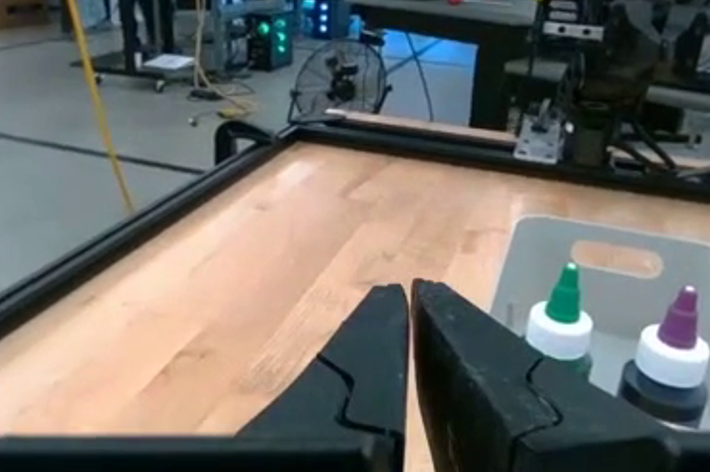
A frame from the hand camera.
- Scanning the camera image from right to left, does the placed bottle seen at (662, 386) show up later than the gripper?
= no
- To set a sponge in the same half of the image as the placed bottle seen at (662, 386), should the robot put it in the right or left half?
= right
